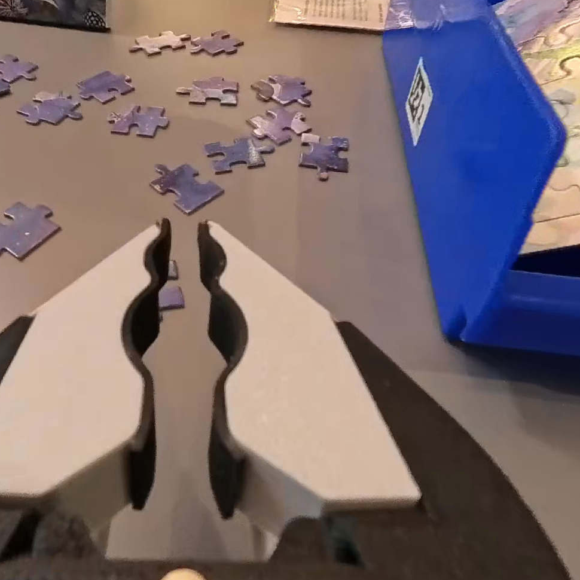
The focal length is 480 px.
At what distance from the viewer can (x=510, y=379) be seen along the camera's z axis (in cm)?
21.6

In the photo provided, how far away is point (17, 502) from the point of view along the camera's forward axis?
0.190 ft

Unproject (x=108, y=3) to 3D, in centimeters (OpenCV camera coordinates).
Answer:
(-14.1, -22.0, 33.7)

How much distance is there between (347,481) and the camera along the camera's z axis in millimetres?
70

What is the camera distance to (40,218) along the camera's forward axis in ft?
0.734

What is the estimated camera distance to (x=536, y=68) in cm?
29.7

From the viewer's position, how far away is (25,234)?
21.6cm

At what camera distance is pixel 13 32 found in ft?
1.098

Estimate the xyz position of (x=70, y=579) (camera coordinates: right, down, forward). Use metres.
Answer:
(-0.024, 0.031, 0.049)

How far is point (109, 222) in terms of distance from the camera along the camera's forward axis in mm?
231

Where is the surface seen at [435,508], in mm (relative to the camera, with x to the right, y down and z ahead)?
(17, 28, 70)

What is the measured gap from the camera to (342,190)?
0.893ft
